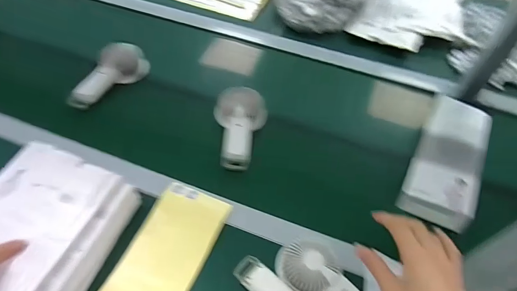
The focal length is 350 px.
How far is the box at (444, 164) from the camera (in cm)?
60.0
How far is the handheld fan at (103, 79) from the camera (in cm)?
71.8
